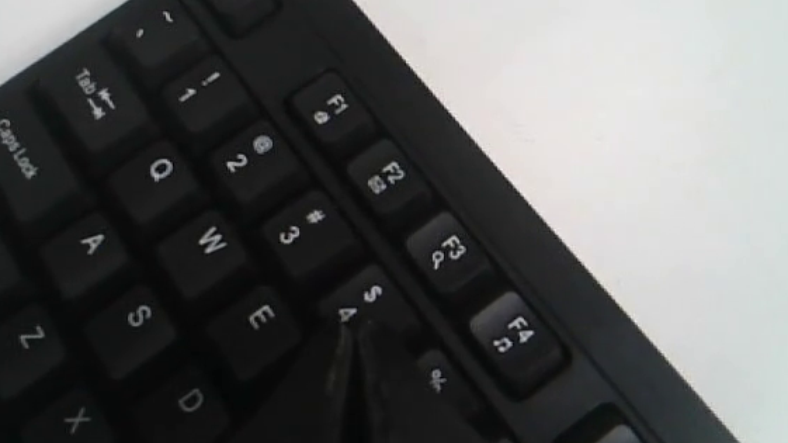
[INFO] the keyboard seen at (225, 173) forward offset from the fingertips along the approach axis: 3 cm
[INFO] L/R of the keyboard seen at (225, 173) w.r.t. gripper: left
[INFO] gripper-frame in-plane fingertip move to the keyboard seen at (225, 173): left by 3 cm, then up by 3 cm
